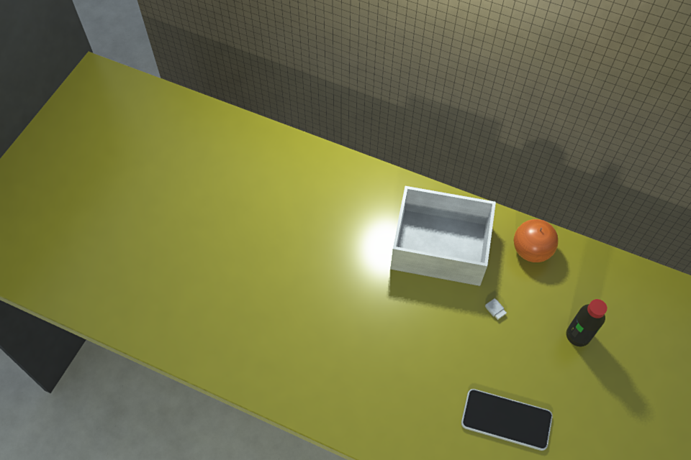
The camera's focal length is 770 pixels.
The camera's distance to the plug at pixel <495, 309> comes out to 1.45 m.
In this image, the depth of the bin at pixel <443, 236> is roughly 1.53 m.
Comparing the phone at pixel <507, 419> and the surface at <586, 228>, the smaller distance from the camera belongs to the phone at pixel <507, 419>.
